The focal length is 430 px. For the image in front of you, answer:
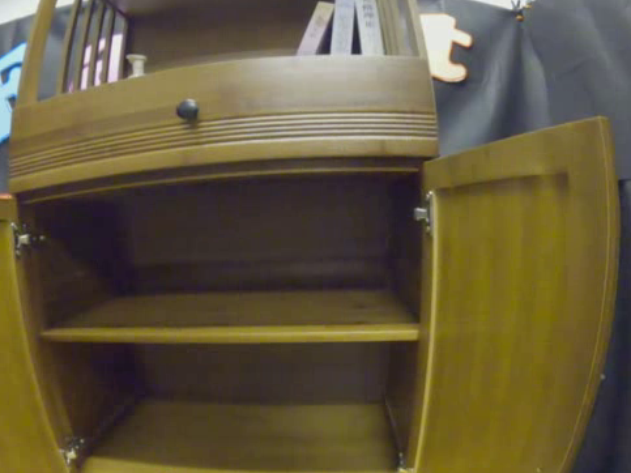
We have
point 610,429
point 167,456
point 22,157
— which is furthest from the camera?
point 610,429

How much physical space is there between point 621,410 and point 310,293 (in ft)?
2.689

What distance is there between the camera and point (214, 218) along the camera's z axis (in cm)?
83.1

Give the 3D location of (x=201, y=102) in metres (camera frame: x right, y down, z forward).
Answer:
(-0.132, -0.191, 0.476)

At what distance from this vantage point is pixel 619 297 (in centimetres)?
82.1

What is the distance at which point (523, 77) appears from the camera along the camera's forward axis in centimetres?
113.1

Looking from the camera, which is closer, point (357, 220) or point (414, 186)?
point (414, 186)

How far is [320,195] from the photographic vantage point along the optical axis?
83.5 centimetres

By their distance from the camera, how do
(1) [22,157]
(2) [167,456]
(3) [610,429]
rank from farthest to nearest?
(3) [610,429], (2) [167,456], (1) [22,157]

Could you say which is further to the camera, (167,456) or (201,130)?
(167,456)

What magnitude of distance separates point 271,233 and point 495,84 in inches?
34.36

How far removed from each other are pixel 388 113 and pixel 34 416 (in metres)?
0.656

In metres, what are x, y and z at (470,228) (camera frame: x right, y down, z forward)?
(0.148, -0.014, 0.381)

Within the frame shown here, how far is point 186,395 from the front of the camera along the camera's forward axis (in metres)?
0.831

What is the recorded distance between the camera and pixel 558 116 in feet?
3.513

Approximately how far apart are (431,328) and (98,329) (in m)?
0.436

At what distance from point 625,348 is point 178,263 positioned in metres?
1.055

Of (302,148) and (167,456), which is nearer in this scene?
(302,148)

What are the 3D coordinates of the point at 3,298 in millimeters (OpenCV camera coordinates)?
(-405, 69, 427)

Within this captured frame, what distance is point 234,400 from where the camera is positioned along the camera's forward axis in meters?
0.834

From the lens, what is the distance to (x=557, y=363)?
9.16 inches

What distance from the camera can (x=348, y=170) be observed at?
1.606 feet

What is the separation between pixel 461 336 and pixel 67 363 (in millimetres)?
593
